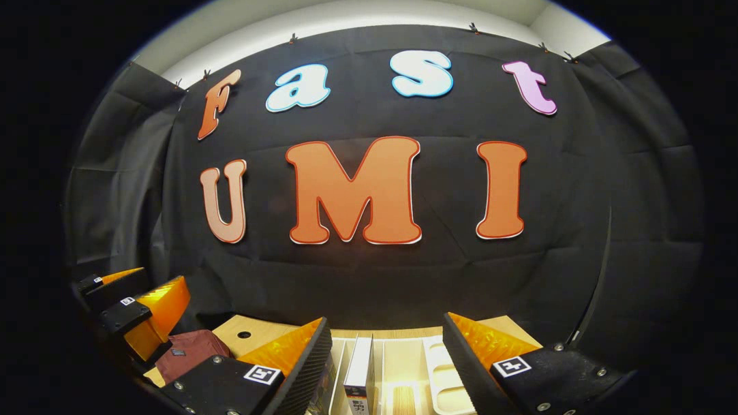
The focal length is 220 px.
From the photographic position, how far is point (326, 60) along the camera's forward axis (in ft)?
1.849

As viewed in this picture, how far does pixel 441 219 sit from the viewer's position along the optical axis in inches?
21.33

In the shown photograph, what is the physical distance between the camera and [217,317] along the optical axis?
639 millimetres

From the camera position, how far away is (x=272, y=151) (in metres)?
0.581

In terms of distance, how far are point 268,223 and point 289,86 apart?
50.2 cm

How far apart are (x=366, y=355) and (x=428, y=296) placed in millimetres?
368

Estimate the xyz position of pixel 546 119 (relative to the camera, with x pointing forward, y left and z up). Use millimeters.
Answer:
(493, -581, 354)

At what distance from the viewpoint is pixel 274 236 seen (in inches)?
23.70

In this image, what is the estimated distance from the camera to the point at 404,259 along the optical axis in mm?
567

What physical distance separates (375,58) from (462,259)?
0.750 meters

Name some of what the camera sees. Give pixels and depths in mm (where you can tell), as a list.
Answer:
- schoolbag (189, 354)
- darker book (324, 388)
- pale wooden tabletop (251, 330): 602 mm
- white bookshelf (445, 388)

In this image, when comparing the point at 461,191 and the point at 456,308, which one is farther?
the point at 456,308

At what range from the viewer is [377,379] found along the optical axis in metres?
0.362

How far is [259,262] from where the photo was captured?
635mm

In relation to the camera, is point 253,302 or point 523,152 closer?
point 523,152

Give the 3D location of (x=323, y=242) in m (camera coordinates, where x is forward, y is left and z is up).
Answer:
(0.580, 0.125, -0.108)

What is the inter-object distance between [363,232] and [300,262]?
22.1 centimetres

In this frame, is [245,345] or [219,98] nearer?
[245,345]
